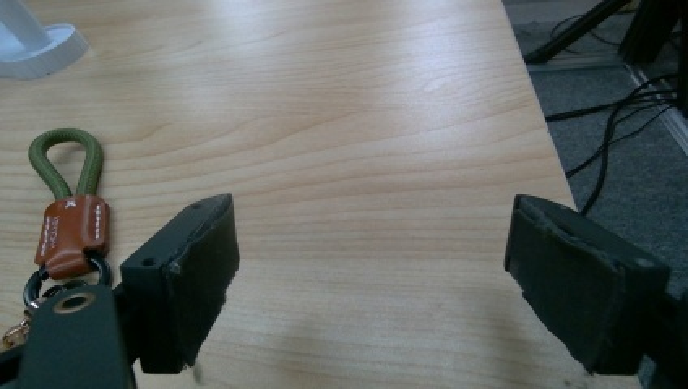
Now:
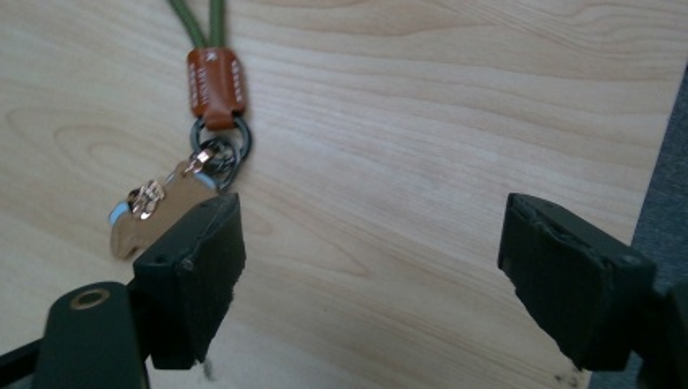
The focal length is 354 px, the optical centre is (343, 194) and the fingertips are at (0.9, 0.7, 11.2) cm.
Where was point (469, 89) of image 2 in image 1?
[347, 164]
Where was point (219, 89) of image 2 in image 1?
[74, 231]
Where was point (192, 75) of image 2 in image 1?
[46, 227]
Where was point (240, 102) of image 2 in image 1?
[99, 240]
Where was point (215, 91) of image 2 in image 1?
[68, 234]
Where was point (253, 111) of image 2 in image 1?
[116, 248]
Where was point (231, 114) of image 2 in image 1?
[83, 253]
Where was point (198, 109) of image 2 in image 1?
[44, 257]
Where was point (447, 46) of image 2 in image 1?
[316, 138]
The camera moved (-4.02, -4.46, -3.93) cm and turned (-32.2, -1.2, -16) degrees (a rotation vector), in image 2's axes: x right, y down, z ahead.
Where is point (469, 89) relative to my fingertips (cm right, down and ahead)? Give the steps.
Same point in image 1: (347, 164)
Lens distortion: small
Corrected for the turn = (347, 164) rotated by (32.2, 1.2, 16) degrees = (399, -66)
Parallax in y = -66 - 89 = -155 px
Pixels from centre = -66 - 194 = -260 px
Depth = (focal length · move down - pixels from centre · move ahead) / parallax = (354 · (-4.46) - (-260) · (-3.93)) / (-155) = (-1578.84 - 1021.8) / (-155) = -2600.64 / (-155) = 16.8 cm
Right of the camera = (x - centre x) · depth / focal length = (469 - 343) · 16.8 / 354 = 6.0 cm
Down from the camera = (y - centre y) · depth / focal length = (89 - 194) · 16.8 / 354 = -5.0 cm
From the fingertips = (right, down, depth) - fingertips = (6.0, -5.0, 16.8) - (0.9, 0.7, 11.2) = (5.1, -5.7, 5.6) cm
Would the fingertips close on that exact spot? no
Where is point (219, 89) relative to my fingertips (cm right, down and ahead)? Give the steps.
Same point in image 1: (74, 231)
Lens distortion: small
Corrected for the turn = (74, 231) rotated by (32.2, 1.2, 16) degrees = (70, -70)
Parallax in y = -70 - 89 = -159 px
Pixels from centre = -70 - 194 = -264 px
Depth = (focal length · move down - pixels from centre · move ahead) / parallax = (354 · (-4.46) - (-264) · (-3.93)) / (-159) = (-1578.84 - 1037.52) / (-159) = -2616.36 / (-159) = 16.5 cm
Right of the camera = (x - centre x) · depth / focal length = (219 - 343) · 16.5 / 354 = -5.8 cm
Down from the camera = (y - centre y) · depth / focal length = (89 - 194) · 16.5 / 354 = -4.9 cm
From the fingertips = (right, down, depth) - fingertips = (-5.8, -4.9, 16.5) - (0.9, 0.7, 11.2) = (-6.7, -5.6, 5.3) cm
Would the fingertips close on that exact spot? no
